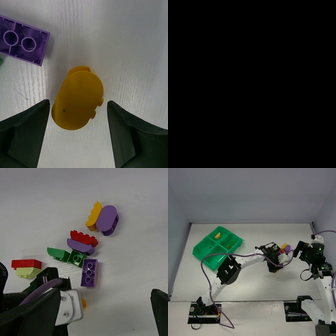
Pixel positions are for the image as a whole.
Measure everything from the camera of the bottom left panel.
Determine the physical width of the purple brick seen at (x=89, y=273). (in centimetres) 3.3 cm.
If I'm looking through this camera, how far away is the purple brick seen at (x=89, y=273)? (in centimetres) 38.2 cm.
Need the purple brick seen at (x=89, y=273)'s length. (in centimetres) 6.3 cm.
